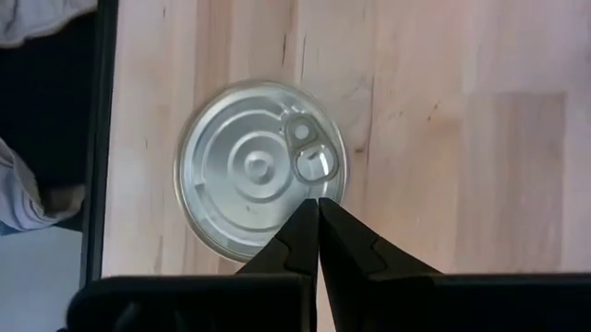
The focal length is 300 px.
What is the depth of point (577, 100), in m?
0.136
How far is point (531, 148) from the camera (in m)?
0.141
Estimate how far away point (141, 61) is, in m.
0.214
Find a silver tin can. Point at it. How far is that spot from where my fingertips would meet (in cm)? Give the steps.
Where the fingertips would meet: at (323, 214), depth ≈ 10.9 cm
Silver tin can: at (261, 158), depth ≈ 14.2 cm
Forward = object depth - fingertip depth = 14.2 - 10.9 = 3.3 cm
Right of the fingertips ≈ -2.6 cm
Down from the fingertips ≈ -2.1 cm
Distance = √(forward² + right² + down²) = √(3.3² + (-2.6)² + (-2.1)²) = 4.7 cm
